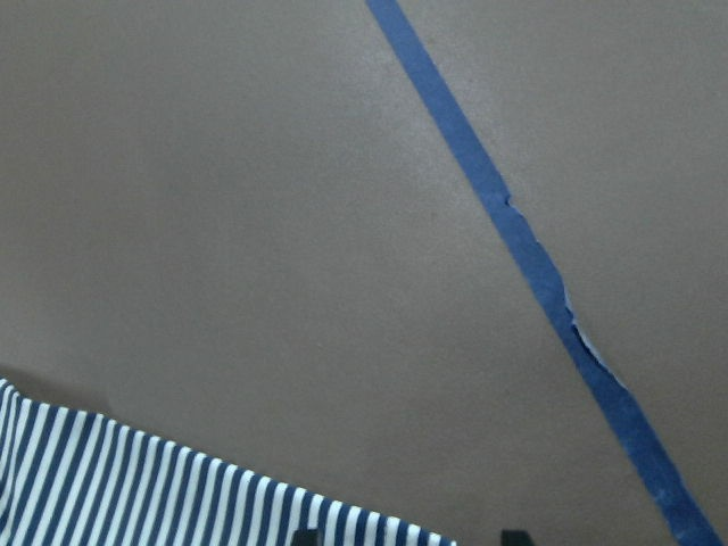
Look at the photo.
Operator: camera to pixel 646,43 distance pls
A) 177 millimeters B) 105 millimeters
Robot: A
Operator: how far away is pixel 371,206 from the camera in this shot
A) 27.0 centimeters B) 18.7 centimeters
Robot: B
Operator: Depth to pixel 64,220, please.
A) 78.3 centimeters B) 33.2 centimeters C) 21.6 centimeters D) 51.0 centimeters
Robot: C
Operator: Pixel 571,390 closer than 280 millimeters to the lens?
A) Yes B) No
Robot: A
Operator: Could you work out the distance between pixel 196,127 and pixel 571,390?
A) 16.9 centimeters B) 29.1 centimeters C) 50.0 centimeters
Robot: A
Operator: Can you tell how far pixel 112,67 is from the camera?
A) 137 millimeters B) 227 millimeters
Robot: B
